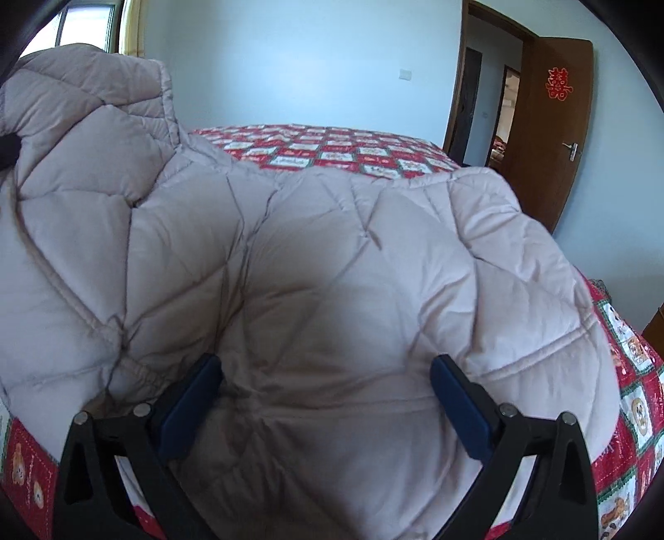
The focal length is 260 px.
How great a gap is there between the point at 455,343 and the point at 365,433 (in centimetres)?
6.3

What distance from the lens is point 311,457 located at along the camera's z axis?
0.076 m

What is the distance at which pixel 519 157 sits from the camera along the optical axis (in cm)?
169.4

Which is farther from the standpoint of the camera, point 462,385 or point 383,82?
point 383,82

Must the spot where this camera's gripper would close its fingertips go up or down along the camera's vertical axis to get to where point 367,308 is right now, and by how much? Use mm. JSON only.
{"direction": "up", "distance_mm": 26}

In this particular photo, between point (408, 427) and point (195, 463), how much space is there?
8.4cm

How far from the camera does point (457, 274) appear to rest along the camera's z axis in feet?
0.433

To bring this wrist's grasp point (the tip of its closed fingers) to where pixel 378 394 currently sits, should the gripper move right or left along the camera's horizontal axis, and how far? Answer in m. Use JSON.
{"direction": "right", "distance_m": 0.020}

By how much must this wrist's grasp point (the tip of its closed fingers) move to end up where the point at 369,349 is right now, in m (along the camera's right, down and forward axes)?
(0.017, -0.010, -0.029)

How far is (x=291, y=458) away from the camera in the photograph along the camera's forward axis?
0.251 feet

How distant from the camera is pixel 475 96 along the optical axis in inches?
100.58

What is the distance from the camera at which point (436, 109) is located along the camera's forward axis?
64.41 inches

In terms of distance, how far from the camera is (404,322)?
0.113 m

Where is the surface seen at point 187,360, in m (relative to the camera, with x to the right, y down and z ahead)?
(-0.064, 0.036, 0.103)

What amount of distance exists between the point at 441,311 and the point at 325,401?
0.074 m

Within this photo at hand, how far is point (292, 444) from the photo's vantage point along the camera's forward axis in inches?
3.12

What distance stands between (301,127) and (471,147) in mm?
3549

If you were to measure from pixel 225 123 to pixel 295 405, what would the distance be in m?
2.399

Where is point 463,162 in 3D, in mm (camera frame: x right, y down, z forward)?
(2265, -1963, 3346)

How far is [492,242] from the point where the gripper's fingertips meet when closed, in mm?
136

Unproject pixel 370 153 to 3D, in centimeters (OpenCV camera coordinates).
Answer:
(12.7, -35.8, 62.6)

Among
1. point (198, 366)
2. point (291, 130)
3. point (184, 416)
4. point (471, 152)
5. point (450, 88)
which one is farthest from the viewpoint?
point (471, 152)

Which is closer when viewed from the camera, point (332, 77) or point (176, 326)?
point (176, 326)

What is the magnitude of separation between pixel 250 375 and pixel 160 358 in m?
0.043

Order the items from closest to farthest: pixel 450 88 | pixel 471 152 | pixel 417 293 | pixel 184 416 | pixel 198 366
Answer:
pixel 184 416, pixel 198 366, pixel 417 293, pixel 450 88, pixel 471 152

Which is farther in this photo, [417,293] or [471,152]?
[471,152]

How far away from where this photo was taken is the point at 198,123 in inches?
69.59
